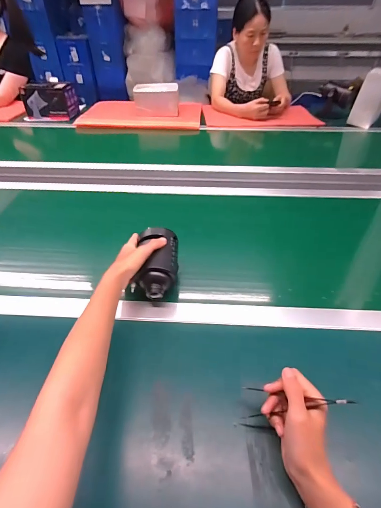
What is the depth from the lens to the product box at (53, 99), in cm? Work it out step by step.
Opposite edges: (21, 99), (78, 99)
Real size across the line of sight ≈ 27.7 cm
Apparent size = 78 − 21 = 57 px
Focal length ≈ 280 px
Distance from the camera = focal length × real size / apparent size = 280 × 27.7 / 57 = 136.1 cm
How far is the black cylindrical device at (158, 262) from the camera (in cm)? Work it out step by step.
Opposite edges: (162, 228), (150, 300)
Real size across the line of sight ≈ 13.4 cm
Apparent size = √((162 − 150)² + (300 − 228)²) = 73 px
Distance from the camera = focal length × real size / apparent size = 280 × 13.4 / 73 = 51.4 cm
